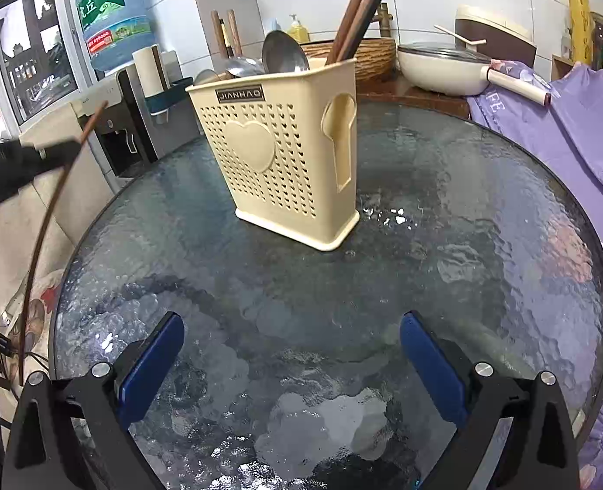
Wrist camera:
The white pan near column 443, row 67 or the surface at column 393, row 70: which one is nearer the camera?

The white pan near column 443, row 67

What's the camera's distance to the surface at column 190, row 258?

Approximately 268 mm

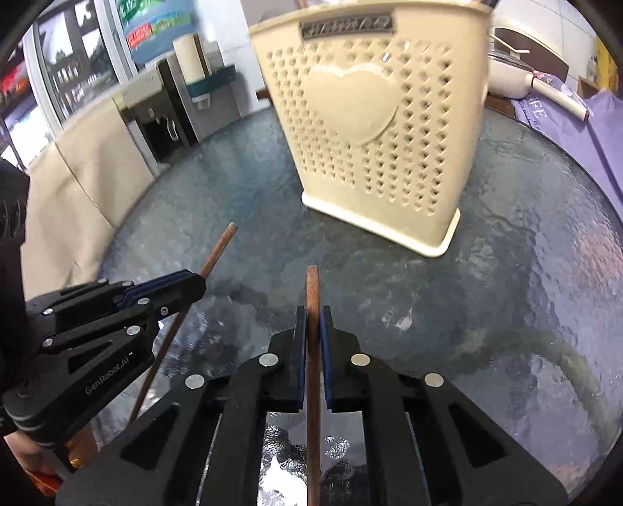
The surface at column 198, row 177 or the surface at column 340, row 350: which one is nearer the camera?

The surface at column 340, row 350

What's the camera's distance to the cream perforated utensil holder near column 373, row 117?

Approximately 104 mm

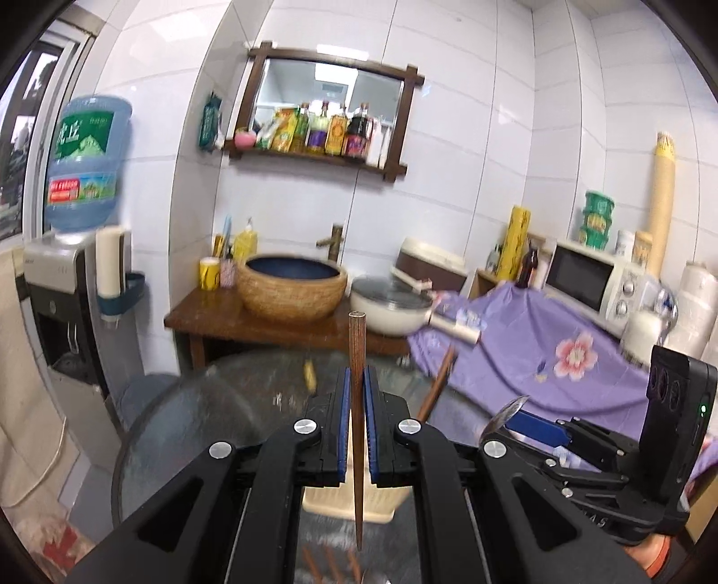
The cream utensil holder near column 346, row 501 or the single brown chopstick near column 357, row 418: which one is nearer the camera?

The single brown chopstick

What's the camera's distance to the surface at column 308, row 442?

Approximately 72 mm

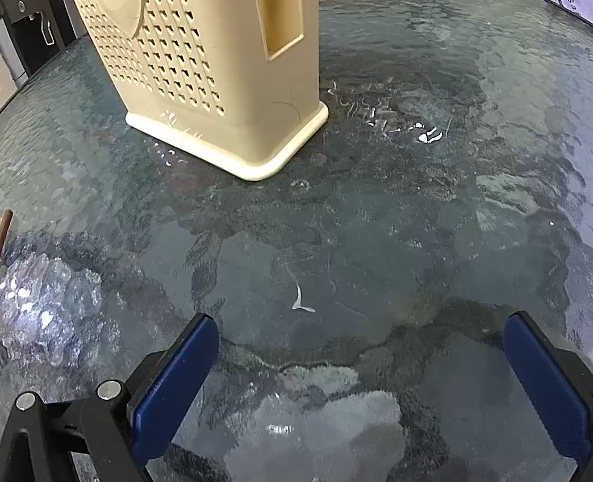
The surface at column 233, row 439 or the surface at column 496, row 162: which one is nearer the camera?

The surface at column 233, row 439

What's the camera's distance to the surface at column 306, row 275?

Approximately 133 mm

